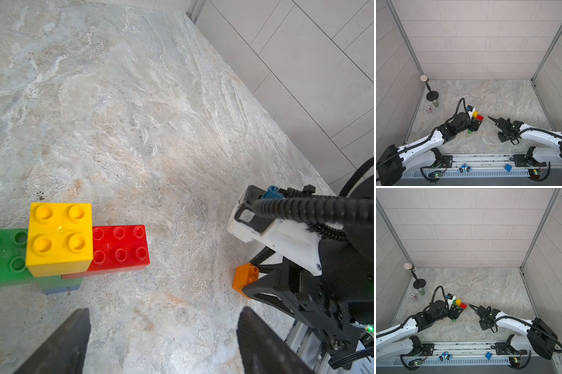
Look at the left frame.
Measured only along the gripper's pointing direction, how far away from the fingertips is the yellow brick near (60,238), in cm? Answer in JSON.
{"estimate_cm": 2.6}

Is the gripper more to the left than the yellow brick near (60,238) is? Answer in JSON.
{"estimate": false}

